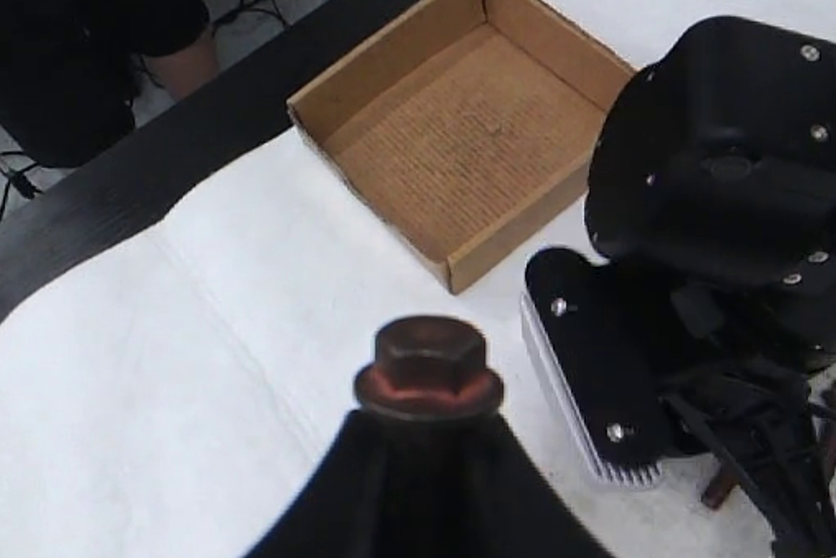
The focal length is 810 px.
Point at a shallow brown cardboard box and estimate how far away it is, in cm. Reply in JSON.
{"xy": [459, 120], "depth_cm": 50.7}
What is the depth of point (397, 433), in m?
0.102
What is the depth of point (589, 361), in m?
0.250
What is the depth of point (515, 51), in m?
0.527
